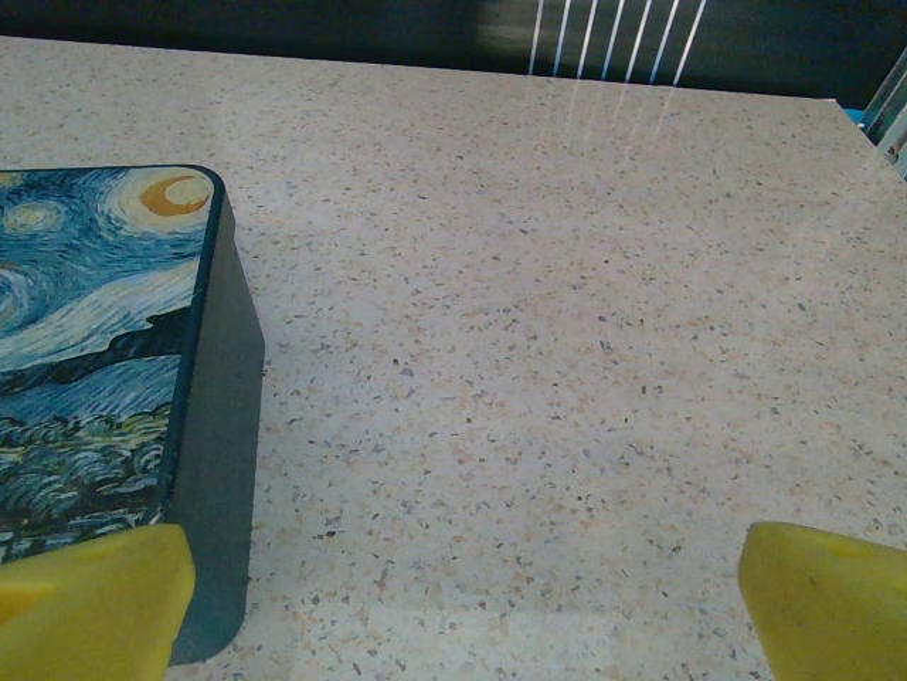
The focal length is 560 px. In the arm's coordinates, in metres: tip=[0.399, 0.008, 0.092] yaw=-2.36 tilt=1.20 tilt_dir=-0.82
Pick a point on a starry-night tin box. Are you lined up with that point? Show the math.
Starry-night tin box: pixel (133, 346)
Going straight down, the gripper lands at: (440, 669)
Error right in the image ≈ -0.075 m
Error up in the image ≈ 0.048 m
Image right, in the arm's axes = (cos(yaw), sin(yaw)) = (cos(-2.36), sin(-2.36)) = (-0.710, -0.704)
Image up, in the arm's axes = (-sin(yaw), cos(yaw)) = (0.704, -0.710)
Move = error right × image right + error up × image up = -0.075 × (-0.710, -0.704) + 0.048 × (0.704, -0.710) = (0.087, 0.019) m
Goal = tip + move = (0.399, 0.008) + (0.087, 0.019) = (0.486, 0.027) m
Length of the move = √(0.087² + 0.019²) = 0.089 m
Lined up (within 0.02 m)? 0.089 ≥ 0.02, so no
